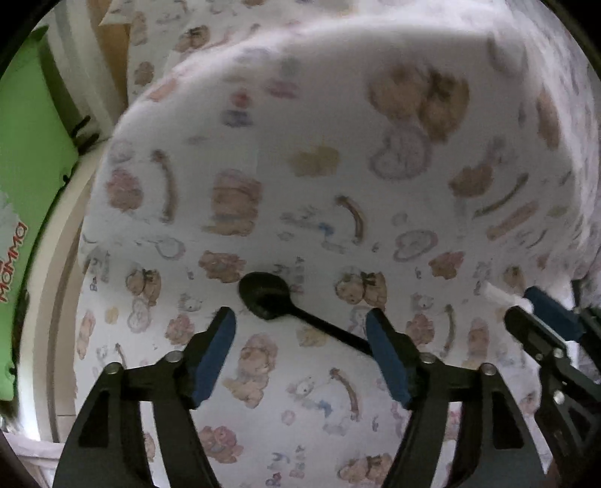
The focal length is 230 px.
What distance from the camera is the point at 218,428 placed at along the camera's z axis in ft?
0.372

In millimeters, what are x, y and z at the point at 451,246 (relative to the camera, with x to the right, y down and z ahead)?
(101, -2, 129)

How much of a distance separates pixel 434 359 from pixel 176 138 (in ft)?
0.416

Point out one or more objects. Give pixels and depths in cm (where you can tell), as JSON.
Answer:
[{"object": "green box", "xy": [29, 149]}, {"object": "teddy-bear print cloth", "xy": [319, 169], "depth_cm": 8.5}, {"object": "black plastic spoon", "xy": [269, 295], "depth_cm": 14.6}, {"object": "white tube", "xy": [499, 295]}]

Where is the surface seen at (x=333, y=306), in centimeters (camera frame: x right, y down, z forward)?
(2.3, 3.8, 15.2)

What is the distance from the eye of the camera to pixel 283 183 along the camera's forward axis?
0.091 m

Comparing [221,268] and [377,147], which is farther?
[221,268]

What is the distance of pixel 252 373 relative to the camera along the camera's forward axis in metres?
0.133

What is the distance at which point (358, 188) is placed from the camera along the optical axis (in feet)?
0.309

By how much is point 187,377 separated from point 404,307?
0.144 meters

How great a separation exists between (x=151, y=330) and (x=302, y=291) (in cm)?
12.0

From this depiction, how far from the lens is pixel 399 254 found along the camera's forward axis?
0.141m

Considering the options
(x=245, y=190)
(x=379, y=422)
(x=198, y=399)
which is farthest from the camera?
(x=379, y=422)

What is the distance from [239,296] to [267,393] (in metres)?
0.069

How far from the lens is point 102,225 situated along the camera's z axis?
10.0 centimetres

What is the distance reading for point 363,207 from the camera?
106 millimetres

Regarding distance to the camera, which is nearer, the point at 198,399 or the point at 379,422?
the point at 198,399

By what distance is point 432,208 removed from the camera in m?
0.100
